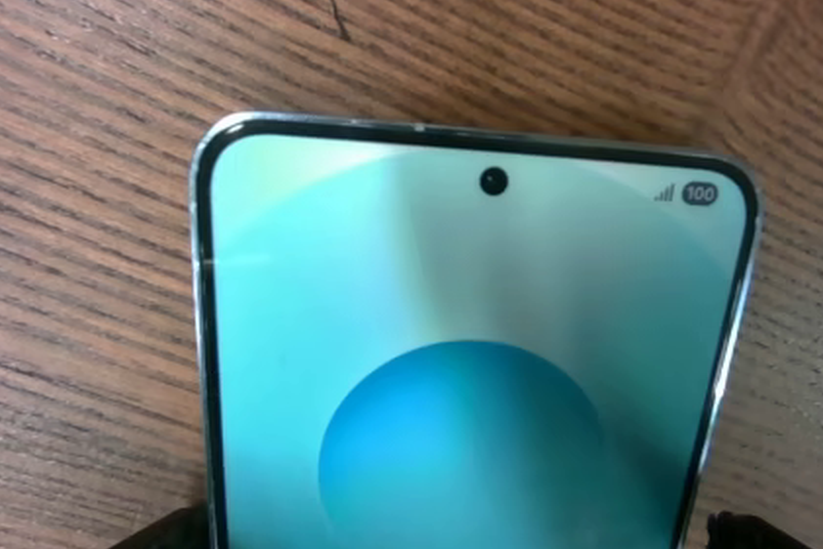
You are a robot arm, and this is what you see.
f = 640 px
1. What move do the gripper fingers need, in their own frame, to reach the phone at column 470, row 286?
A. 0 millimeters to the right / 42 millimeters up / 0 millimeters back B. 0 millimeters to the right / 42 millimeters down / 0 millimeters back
A. 0 millimeters to the right / 42 millimeters up / 0 millimeters back
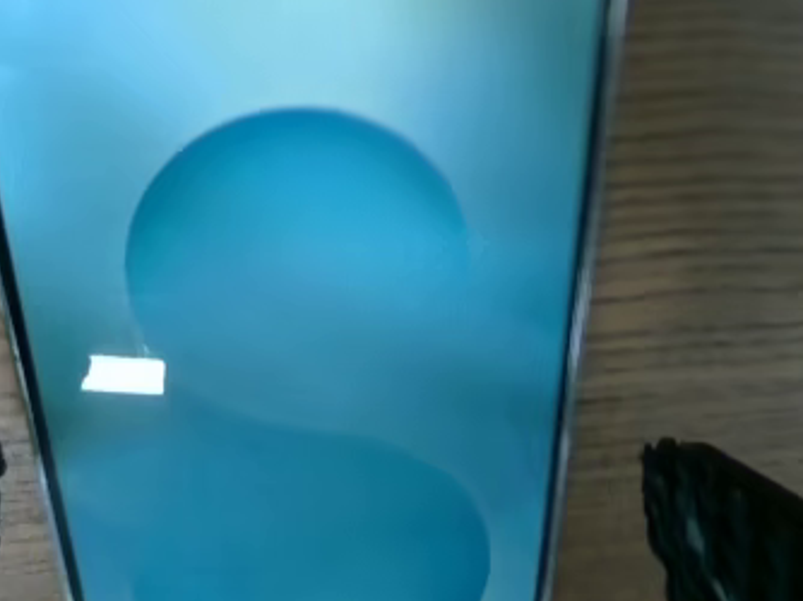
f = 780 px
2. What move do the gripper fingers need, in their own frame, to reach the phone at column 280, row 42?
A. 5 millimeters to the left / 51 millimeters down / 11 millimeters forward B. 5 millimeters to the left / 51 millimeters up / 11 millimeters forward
B. 5 millimeters to the left / 51 millimeters up / 11 millimeters forward
